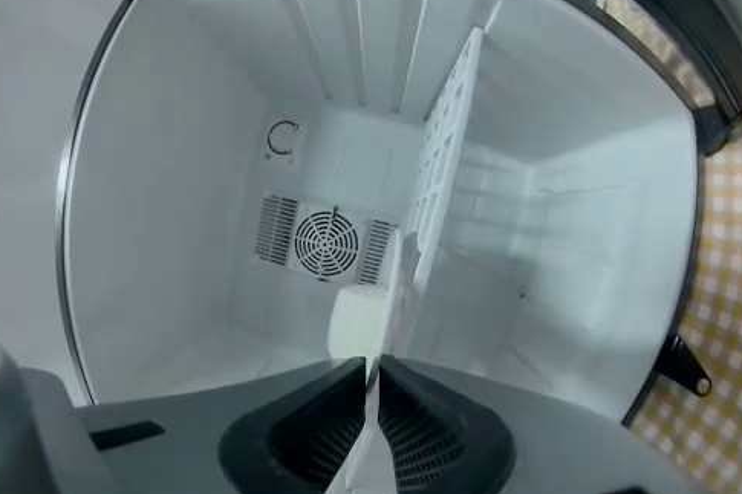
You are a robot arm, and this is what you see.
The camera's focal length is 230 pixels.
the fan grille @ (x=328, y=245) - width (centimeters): 8.1
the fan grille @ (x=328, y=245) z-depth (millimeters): 286
